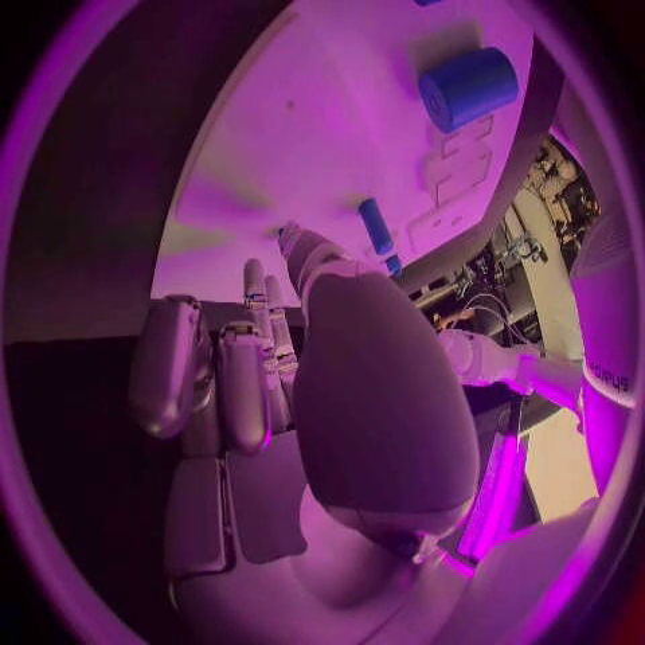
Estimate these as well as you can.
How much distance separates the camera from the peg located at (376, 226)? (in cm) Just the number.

13.3

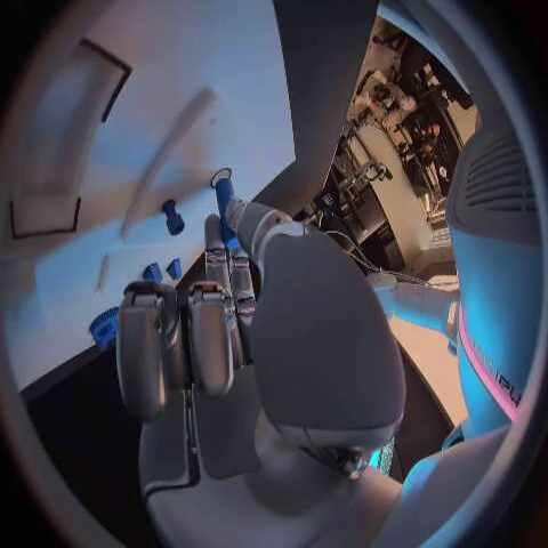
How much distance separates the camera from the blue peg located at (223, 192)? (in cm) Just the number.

11.9

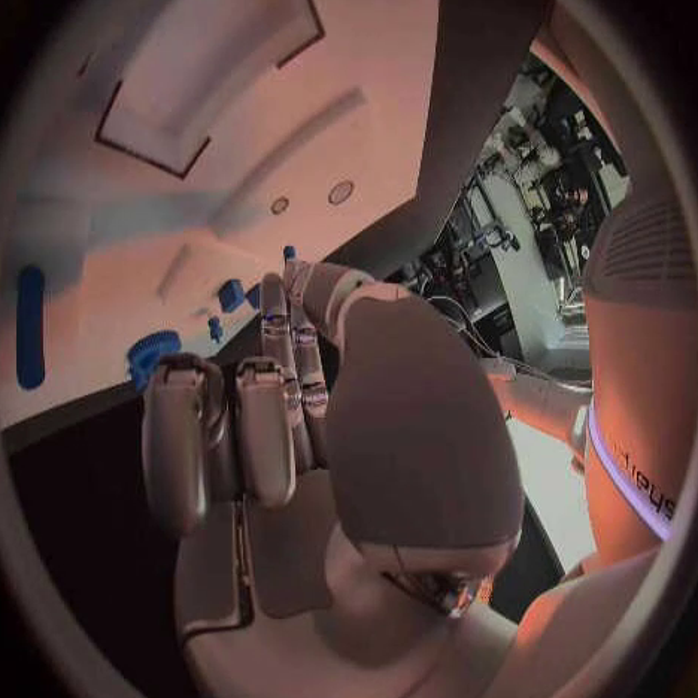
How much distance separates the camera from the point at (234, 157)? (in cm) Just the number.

7.3

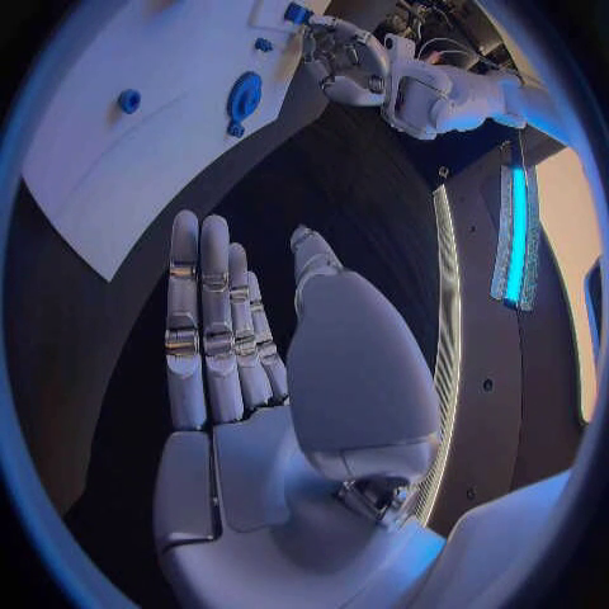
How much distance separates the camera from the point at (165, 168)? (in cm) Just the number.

13.0

